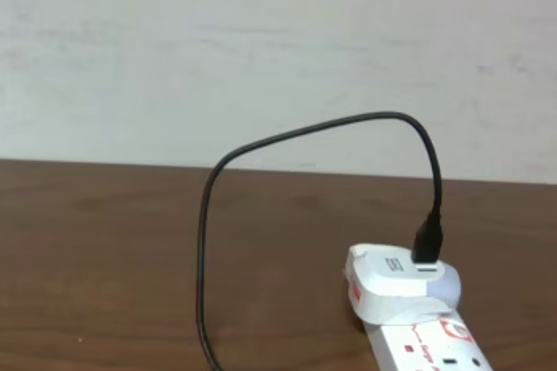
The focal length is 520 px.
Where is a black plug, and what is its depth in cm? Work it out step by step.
Pixel: (429, 233)
Opposite edges: (424, 262), (434, 210)
Size in pixels = sqrt((434 - 424)^2 + (262 - 210)^2) = 53 px
Actual size ≈ 3.6 cm
Distance from the camera = focal length * actual size / size in pixels = 520 * 3.6 / 53 = 35.3 cm
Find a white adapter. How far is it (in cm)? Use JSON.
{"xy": [405, 293], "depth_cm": 33.6}
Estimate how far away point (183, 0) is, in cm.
53.0
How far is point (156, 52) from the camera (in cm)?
55.5
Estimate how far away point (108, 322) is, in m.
0.374
